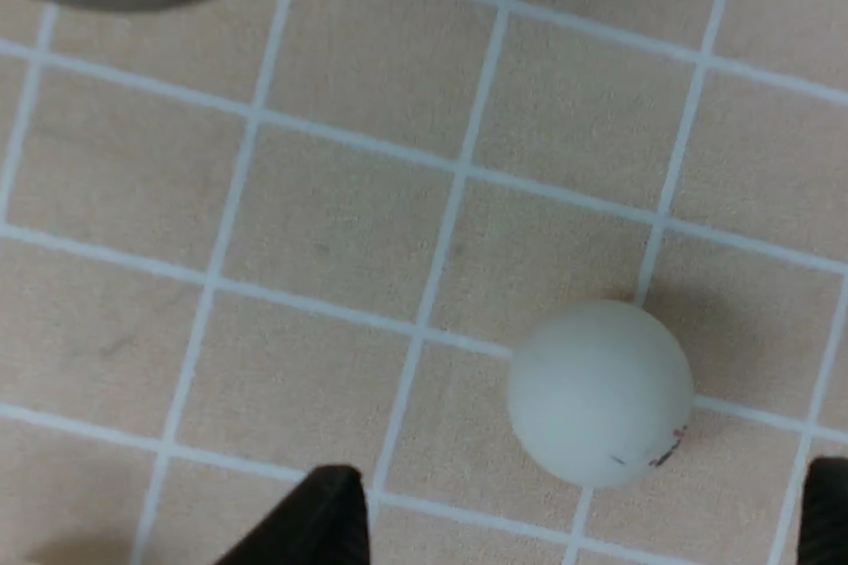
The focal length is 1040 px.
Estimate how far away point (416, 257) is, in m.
0.238
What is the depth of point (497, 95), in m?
0.238
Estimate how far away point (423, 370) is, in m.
0.240
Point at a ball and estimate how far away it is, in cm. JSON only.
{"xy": [598, 374], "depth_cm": 20.6}
